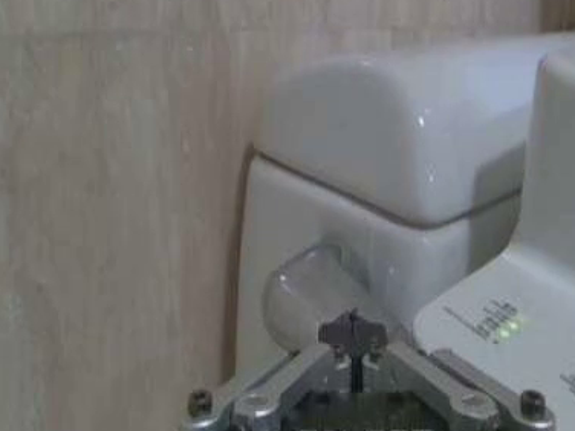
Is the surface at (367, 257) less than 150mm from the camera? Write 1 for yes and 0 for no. 0
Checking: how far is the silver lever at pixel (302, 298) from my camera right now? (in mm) 282
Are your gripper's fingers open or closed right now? They look closed.
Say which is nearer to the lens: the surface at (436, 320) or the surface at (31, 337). surface at (436, 320)
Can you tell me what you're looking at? I see a glossy white toilet tank with a flush handle against a beige wall, with a white control panel on the right and my gripper at the bottom.
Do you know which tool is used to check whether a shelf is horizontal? A spirit level.
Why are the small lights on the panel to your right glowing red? They aren't red; the small lights on that panel are glowing green.
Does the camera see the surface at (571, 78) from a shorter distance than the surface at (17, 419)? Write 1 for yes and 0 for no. 1
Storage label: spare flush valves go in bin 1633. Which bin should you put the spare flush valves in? The spare flush valves should go in bin 1633.
